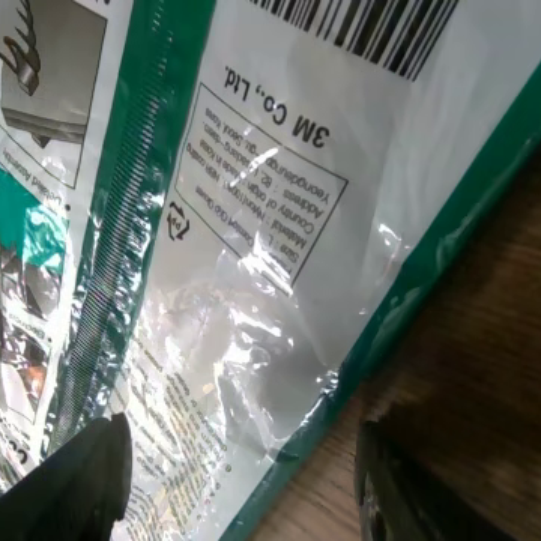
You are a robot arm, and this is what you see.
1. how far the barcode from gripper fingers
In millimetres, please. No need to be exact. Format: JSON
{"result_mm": 77}
